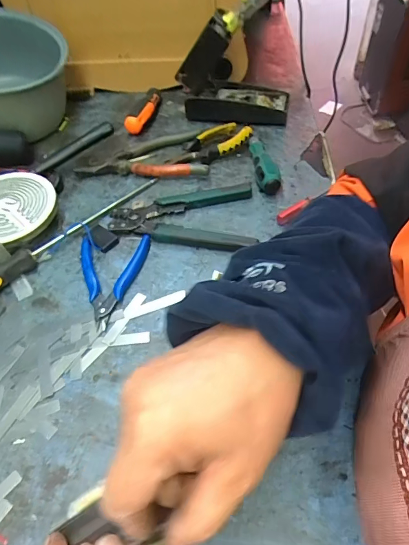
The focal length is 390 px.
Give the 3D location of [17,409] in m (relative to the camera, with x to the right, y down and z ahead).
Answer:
(-0.170, 0.124, 0.349)

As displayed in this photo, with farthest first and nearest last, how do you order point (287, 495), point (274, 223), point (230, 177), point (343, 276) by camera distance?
1. point (230, 177)
2. point (274, 223)
3. point (287, 495)
4. point (343, 276)

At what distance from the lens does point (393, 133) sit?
200.4cm

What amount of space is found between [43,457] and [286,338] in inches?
9.74

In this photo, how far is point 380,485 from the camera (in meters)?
0.239

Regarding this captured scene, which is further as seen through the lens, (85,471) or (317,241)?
(85,471)

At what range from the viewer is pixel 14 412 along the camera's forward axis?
0.348 m

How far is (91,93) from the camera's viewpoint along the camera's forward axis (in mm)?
696

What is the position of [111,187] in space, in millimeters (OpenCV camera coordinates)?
(-129, -118, 534)

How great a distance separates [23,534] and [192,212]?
360 millimetres

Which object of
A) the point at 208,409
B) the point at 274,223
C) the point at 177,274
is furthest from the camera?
the point at 274,223

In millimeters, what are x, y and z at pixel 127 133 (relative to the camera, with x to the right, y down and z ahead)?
(-121, -217, 603)

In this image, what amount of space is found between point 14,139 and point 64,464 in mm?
445

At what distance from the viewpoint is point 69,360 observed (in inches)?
14.81

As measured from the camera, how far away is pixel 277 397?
195mm

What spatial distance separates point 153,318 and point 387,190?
0.814 ft

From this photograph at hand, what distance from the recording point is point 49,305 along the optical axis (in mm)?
419

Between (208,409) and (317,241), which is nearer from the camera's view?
(208,409)

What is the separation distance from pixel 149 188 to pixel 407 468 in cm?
42.8

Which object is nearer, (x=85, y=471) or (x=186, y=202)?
(x=85, y=471)

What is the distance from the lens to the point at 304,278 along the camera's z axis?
0.757 ft

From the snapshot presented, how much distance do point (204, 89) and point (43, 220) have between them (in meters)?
0.358

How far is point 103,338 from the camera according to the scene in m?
0.387
